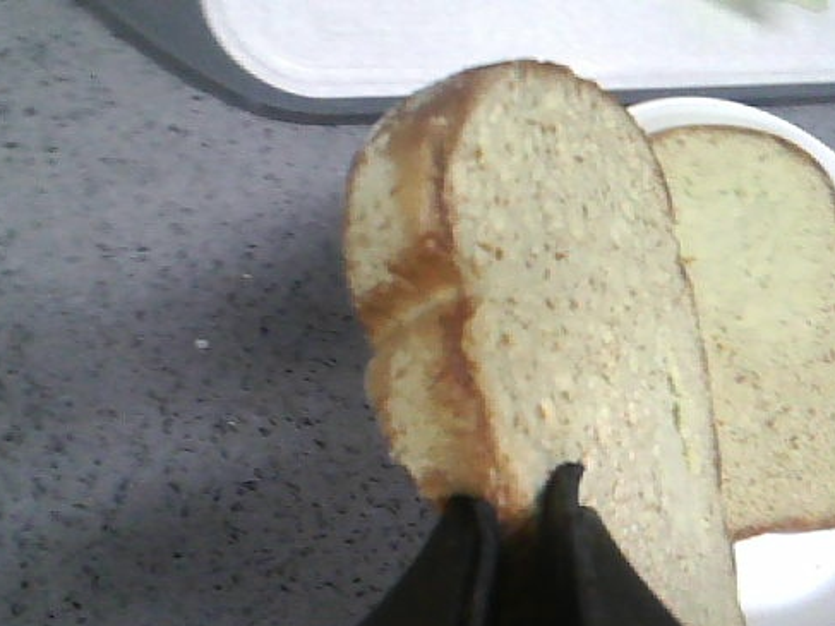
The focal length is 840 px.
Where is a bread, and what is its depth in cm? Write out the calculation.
Pixel: (811, 453)
Endpoints: (746, 131), (824, 528)
Size in pixels = sqrt((824 - 746)^2 + (528 - 131)^2) = 405 px
Actual size: about 13.9 cm
Depth = focal length * actual size / size in pixels = 840 * 13.9 / 405 = 28.8 cm
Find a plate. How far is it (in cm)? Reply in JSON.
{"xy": [811, 583], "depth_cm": 28.5}
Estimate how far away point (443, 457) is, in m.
0.116
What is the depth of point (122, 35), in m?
0.240
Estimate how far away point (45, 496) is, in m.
0.210
